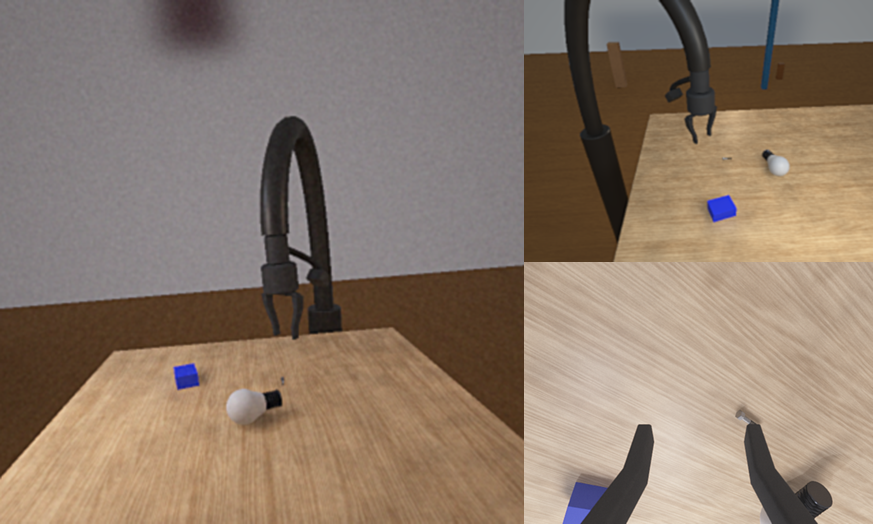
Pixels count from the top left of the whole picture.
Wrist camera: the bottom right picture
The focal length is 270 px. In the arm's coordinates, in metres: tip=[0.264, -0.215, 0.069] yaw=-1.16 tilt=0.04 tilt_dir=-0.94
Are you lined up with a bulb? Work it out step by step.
Bulb: at (810, 499)
Going straight down, the gripper lands at: (695, 360)
Gap right in the image ≈ 0.096 m
Gap up in the image ≈ -0.127 m
Image right, in the arm's axes = (cos(yaw), sin(yaw)) = (cos(-1.16), sin(-1.16)) = (0.399, -0.917)
Image up, in the arm's axes = (-sin(yaw), cos(yaw)) = (0.917, 0.399)
Move = gap right × image right + gap up × image up = 0.096 × (0.399, -0.917) + (-0.127) × (0.917, 0.399) = (-0.078, -0.139) m
Goal = tip + move = (0.264, -0.215) + (-0.078, -0.139) = (0.186, -0.354) m
Distance to move = √((-0.078)² + (-0.139)²) = 0.159 m
Lined up (within 0.02 m)? 0.159 ≥ 0.02, so no
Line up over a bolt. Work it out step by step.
Bolt: at (745, 418)
Going straight down, the gripper lands at: (695, 360)
Gap right in the image ≈ 0.035 m
Gap up in the image ≈ -0.049 m
Image right, in the arm's axes = (cos(yaw), sin(yaw)) = (cos(-1.16), sin(-1.16)) = (0.399, -0.917)
Image up, in the arm's axes = (-sin(yaw), cos(yaw)) = (0.917, 0.399)
Move = gap right × image right + gap up × image up = 0.035 × (0.399, -0.917) + (-0.049) × (0.917, 0.399) = (-0.031, -0.052) m
Goal = tip + move = (0.264, -0.215) + (-0.031, -0.052) = (0.233, -0.267) m
Distance to move = √((-0.031)² + (-0.052)²) = 0.061 m
Lined up before the move (within 0.02 m)? 0.061 ≥ 0.02, so no
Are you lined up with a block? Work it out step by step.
Block: at (582, 502)
Going straight down, the gripper lands at: (695, 360)
Gap right in the image ≈ -0.105 m
Gap up in the image ≈ -0.138 m
Image right, in the arm's axes = (cos(yaw), sin(yaw)) = (cos(-1.16), sin(-1.16)) = (0.399, -0.917)
Image up, in the arm's axes = (-sin(yaw), cos(yaw)) = (0.917, 0.399)
Move = gap right × image right + gap up × image up = -0.105 × (0.399, -0.917) + (-0.138) × (0.917, 0.399) = (-0.168, 0.041) m
Goal = tip + move = (0.264, -0.215) + (-0.168, 0.041) = (0.096, -0.174) m
Distance to move = √((-0.168)² + 0.041²) = 0.173 m
Lined up (within 0.02 m)? 0.173 ≥ 0.02, so no
